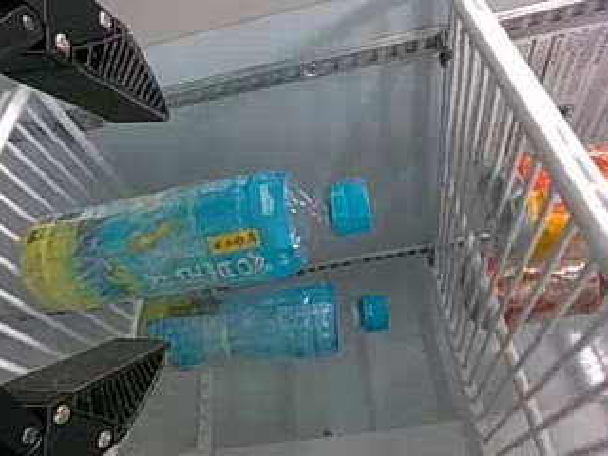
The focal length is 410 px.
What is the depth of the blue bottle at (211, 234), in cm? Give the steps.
Actual size ≈ 20.6 cm
Endpoints: (23, 266), (372, 208)
Size in pixels = √((372 - 23)² + (266 - 208)²) = 354 px
Distance = focal length · actual size / size in pixels = 410 · 20.6 / 354 = 23.9 cm
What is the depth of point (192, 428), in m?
0.44
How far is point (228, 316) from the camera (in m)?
0.34
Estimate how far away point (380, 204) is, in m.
0.43
